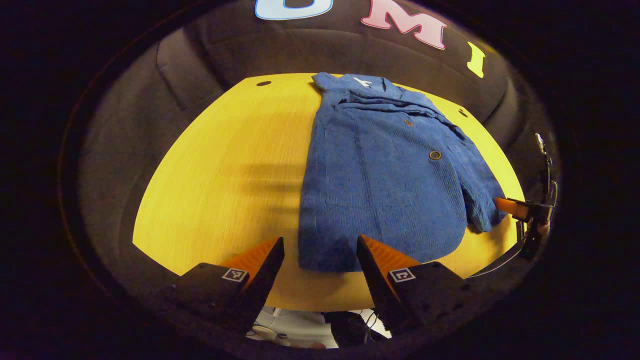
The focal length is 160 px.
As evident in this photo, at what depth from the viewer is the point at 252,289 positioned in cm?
6.6

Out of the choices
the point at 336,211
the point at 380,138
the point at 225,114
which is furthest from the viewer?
the point at 225,114

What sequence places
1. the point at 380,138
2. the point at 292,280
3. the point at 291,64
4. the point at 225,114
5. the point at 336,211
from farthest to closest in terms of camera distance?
1. the point at 291,64
2. the point at 225,114
3. the point at 380,138
4. the point at 336,211
5. the point at 292,280

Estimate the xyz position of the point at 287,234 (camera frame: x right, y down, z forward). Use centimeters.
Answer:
(-3.6, 6.4, 17.0)

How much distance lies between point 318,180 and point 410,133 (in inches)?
8.12

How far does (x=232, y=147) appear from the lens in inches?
9.77

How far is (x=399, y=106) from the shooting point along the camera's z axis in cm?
30.0

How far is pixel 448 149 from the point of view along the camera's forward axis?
24.4 centimetres

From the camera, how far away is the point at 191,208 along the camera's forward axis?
0.184 metres

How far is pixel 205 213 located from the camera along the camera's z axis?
0.181 m

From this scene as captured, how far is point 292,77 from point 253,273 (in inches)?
25.07

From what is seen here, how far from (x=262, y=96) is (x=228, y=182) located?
31.9 centimetres

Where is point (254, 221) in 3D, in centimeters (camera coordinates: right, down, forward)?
(-7.7, 5.0, 17.7)

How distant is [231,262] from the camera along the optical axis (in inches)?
3.50

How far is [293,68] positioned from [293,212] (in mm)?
615

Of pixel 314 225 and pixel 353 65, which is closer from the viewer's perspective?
pixel 314 225

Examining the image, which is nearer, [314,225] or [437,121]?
[314,225]

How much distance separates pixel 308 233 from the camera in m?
0.167

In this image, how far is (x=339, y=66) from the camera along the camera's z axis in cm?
44.8

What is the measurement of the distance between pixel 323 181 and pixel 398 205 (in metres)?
0.104

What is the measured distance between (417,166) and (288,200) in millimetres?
207

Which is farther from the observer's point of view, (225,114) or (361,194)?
(225,114)

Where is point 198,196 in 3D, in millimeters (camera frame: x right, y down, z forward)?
(-186, 21, 196)
